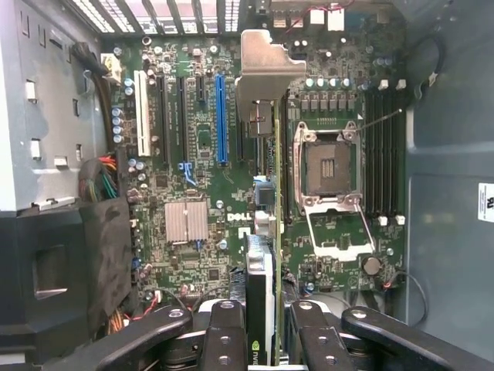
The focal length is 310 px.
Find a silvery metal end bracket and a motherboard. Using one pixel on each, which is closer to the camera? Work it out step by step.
Silvery metal end bracket: pixel (268, 69), depth ~ 12.1 cm
Motherboard: pixel (199, 165), depth ~ 32.9 cm
Depths: 12.1 < 32.9
Answer: silvery metal end bracket
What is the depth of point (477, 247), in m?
0.25
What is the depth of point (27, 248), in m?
0.18
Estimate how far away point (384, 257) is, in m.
0.35
